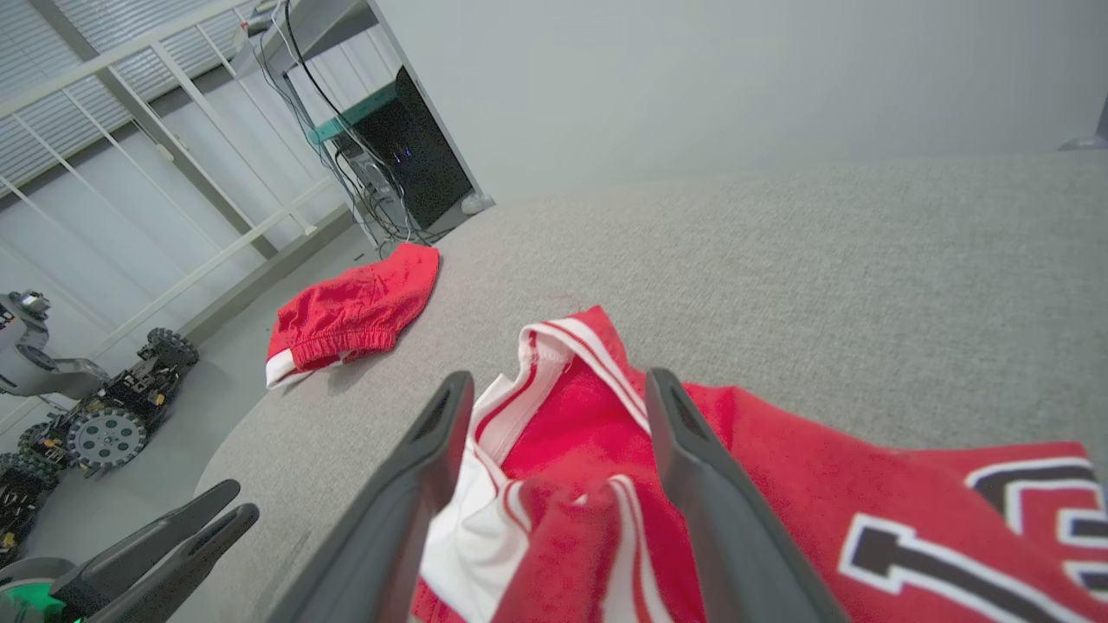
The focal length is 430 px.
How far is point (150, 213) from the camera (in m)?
1.683
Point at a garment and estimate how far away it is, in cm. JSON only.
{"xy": [344, 318], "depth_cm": 33.6}
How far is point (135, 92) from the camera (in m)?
1.545
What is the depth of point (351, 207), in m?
1.592
